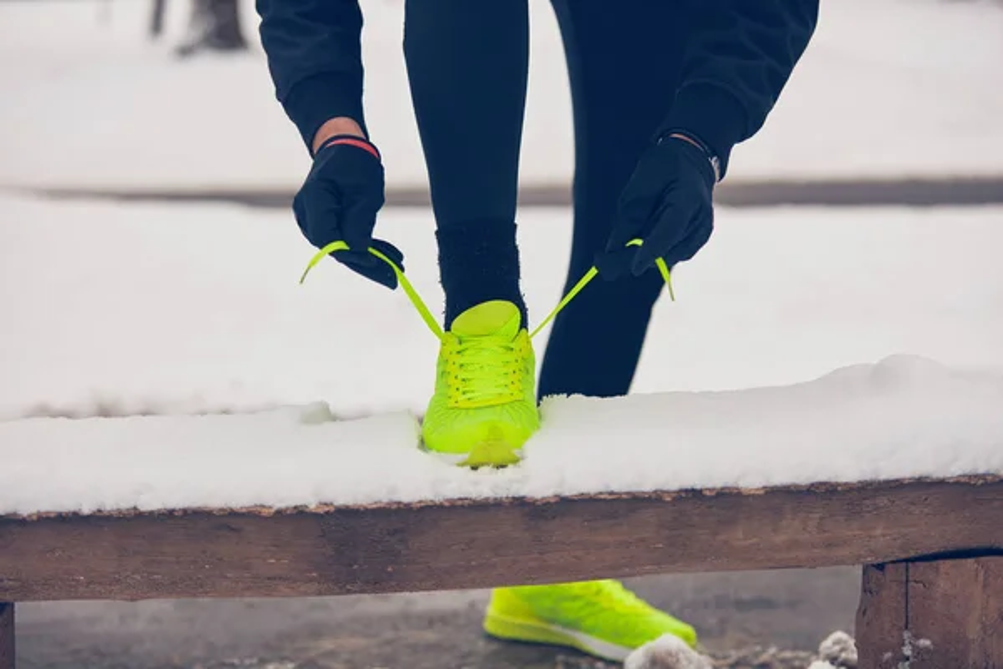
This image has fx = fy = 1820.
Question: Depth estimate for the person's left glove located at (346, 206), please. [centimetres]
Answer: 198

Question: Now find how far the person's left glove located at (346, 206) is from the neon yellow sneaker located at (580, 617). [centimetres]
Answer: 67

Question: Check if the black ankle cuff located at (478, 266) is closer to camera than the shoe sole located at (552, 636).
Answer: Yep

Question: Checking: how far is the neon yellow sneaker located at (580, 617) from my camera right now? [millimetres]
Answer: 2326

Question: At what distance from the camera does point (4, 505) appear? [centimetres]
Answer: 189

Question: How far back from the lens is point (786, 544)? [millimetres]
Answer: 1933

